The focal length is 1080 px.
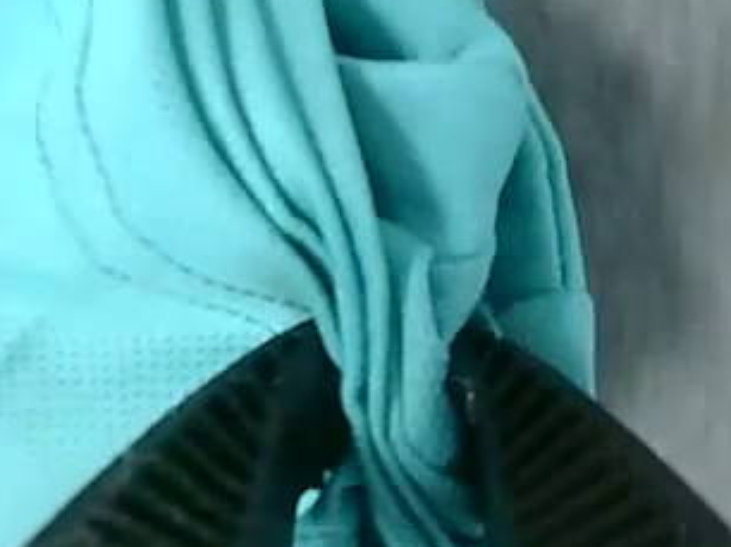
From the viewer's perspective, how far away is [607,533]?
0.315 ft

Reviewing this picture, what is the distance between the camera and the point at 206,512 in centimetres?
10.0

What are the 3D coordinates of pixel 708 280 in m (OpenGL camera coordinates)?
(0.050, -0.001, -0.155)

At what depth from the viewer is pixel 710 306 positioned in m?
0.156

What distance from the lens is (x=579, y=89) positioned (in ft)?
0.498

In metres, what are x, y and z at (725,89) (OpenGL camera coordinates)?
(0.050, 0.026, -0.147)

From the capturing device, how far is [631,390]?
161 millimetres

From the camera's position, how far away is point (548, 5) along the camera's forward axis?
15.0cm

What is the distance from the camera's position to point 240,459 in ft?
0.352

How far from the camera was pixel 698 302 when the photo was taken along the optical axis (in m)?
0.156

